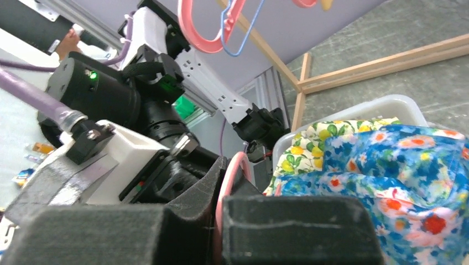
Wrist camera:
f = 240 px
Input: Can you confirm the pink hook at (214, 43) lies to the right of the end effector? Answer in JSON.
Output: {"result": false}
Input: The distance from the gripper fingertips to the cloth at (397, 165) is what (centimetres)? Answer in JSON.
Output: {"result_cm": 25}
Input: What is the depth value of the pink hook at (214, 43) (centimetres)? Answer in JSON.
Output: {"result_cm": 31}
